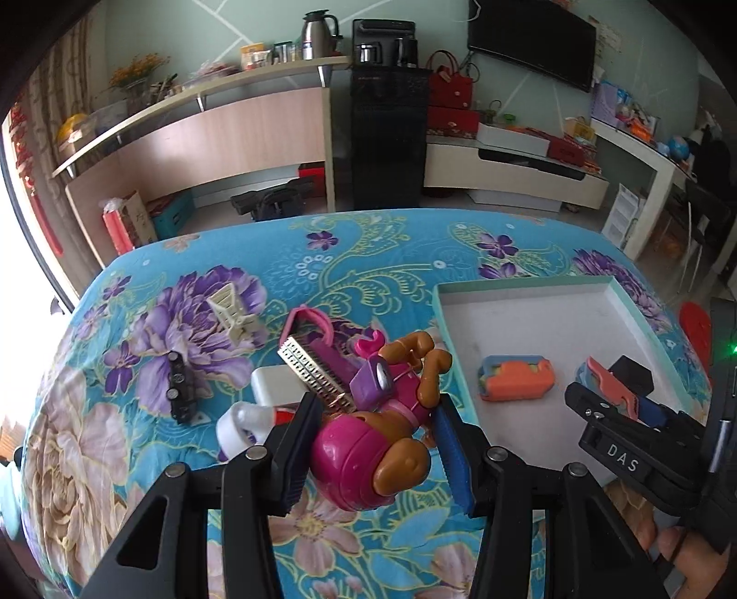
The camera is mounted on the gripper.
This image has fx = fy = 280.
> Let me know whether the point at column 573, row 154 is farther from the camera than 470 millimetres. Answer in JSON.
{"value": true}
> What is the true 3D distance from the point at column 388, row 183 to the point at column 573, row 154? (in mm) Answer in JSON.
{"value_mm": 1192}
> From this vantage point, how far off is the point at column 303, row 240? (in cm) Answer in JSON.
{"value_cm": 35.9}
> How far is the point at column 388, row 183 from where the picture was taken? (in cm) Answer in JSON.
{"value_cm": 116.4}
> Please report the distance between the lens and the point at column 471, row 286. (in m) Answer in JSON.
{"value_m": 0.280}
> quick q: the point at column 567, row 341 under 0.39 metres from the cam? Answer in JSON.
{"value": true}
